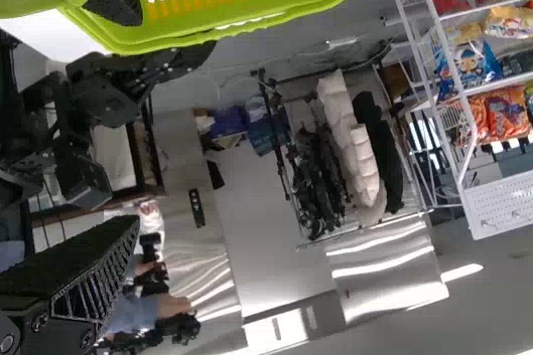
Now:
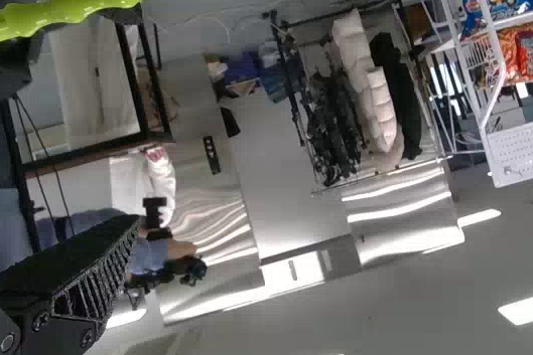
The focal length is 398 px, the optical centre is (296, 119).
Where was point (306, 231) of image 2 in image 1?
[291, 287]
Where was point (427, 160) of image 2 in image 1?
[409, 214]
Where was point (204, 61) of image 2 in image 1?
[192, 115]
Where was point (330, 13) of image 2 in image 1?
[315, 72]
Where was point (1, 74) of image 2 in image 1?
moved
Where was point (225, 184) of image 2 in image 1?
[209, 237]
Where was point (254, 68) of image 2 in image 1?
[240, 122]
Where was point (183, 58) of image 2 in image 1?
[172, 112]
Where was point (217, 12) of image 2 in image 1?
[208, 70]
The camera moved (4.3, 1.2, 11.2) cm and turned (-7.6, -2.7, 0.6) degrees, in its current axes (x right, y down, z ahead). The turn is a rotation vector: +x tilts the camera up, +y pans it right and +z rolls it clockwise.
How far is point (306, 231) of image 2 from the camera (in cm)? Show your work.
Same point in image 1: (291, 287)
Lens distortion: small
Corrected for the turn = (291, 287) rotated by (7.6, 2.7, -0.6) degrees = (311, 228)
Disparity in x = 311 - 306 = 5 px, too small to triangulate
Estimated depth ≈ 508.6 cm
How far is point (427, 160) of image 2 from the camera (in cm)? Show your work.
Same point in image 1: (409, 214)
Lens distortion: small
Corrected for the turn = (409, 214) rotated by (7.6, 2.7, -0.6) degrees = (428, 159)
Disparity in x = 428 - 427 = 1 px, too small to triangulate
Estimated depth ≈ 353.8 cm
